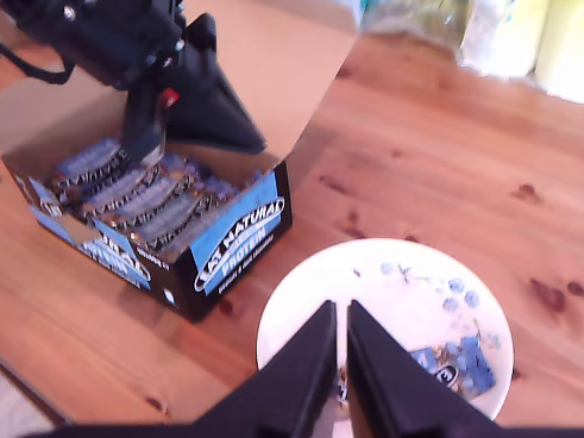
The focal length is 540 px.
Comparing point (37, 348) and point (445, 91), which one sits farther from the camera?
point (445, 91)

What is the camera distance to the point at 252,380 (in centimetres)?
9.3

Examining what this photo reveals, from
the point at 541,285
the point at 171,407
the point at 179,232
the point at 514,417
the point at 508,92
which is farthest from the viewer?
the point at 508,92

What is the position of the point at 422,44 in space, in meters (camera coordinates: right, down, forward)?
(0.193, -0.258, 0.778)

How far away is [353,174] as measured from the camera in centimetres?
59.4

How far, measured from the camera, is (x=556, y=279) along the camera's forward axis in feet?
1.558

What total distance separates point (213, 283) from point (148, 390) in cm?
9.6

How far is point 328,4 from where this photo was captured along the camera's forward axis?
0.493 m

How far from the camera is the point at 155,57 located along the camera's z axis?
0.883 feet

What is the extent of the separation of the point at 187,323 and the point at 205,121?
224mm

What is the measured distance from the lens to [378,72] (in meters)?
0.736

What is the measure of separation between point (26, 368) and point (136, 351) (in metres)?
0.088

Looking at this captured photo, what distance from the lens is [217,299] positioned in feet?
1.589

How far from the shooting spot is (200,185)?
57.3 cm

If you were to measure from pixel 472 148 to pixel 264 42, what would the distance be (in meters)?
0.265

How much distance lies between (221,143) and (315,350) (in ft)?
0.807

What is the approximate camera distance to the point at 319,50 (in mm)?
506

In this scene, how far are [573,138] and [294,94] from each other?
1.128 feet

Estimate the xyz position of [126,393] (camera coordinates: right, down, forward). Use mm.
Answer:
(-129, 137, 440)

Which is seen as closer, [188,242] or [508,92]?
[188,242]

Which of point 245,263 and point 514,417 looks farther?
point 245,263

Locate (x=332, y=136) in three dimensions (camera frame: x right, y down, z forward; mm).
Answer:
(49, -100, 645)

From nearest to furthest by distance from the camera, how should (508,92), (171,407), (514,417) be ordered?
(514,417), (171,407), (508,92)
